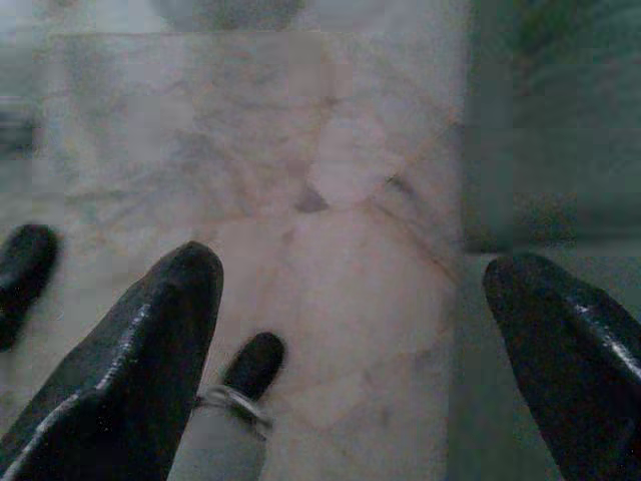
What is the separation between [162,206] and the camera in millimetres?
647

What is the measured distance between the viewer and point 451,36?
771 mm

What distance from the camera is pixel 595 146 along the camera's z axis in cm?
32.2

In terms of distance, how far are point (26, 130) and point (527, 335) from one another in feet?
2.483

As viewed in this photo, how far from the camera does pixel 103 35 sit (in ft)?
2.133

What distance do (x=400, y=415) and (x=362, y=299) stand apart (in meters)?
0.207

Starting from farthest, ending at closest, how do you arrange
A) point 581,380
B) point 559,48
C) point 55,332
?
1. point 55,332
2. point 559,48
3. point 581,380

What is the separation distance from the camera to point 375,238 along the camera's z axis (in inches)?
27.36

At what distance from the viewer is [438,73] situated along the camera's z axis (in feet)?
2.463

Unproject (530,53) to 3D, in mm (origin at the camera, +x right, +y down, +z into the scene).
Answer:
(210, -182, 399)

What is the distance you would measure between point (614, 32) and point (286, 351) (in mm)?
567

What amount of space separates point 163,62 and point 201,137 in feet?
0.457

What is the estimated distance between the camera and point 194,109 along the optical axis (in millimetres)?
665

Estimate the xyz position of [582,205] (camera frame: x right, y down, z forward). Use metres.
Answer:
(0.213, -0.025, 0.325)

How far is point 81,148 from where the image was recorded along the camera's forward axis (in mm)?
634

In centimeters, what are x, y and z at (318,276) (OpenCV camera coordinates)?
(-0.1, 6.6, 67.5)

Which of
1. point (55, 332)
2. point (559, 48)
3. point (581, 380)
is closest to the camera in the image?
point (581, 380)

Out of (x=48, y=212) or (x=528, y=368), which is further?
(x=48, y=212)

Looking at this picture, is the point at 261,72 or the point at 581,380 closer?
the point at 581,380

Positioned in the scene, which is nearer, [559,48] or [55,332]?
[559,48]

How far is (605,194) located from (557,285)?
0.294 m

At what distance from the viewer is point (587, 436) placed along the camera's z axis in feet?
0.223

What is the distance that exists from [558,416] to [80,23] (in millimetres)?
807
